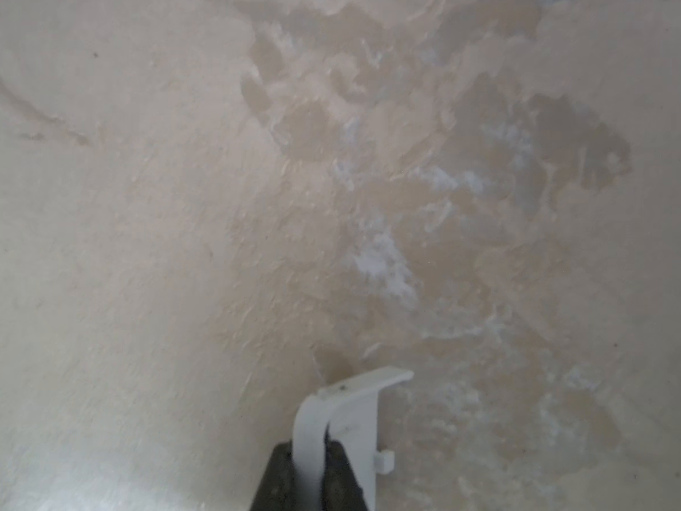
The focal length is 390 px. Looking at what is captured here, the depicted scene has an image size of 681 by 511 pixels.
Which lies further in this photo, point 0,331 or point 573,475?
point 573,475

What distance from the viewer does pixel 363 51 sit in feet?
0.406

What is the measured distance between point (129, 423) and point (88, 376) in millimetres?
17

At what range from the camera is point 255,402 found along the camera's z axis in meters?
0.112

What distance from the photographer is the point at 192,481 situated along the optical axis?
0.356 feet

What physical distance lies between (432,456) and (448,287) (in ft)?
0.156

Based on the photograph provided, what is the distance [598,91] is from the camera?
0.135m

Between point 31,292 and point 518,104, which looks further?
point 518,104

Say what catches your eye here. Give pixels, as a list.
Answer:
- white battery cover (350,405)

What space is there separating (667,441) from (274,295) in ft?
0.428

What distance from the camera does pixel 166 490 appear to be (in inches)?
4.22

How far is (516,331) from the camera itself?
0.126 m

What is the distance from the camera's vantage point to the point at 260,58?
11.9 centimetres

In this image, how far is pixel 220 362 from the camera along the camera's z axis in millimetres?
112

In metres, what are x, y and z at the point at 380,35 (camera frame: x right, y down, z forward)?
(0.012, -0.066, 0.125)

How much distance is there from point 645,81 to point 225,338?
0.159m

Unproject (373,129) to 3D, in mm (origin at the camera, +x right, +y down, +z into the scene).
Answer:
(10, -37, 123)
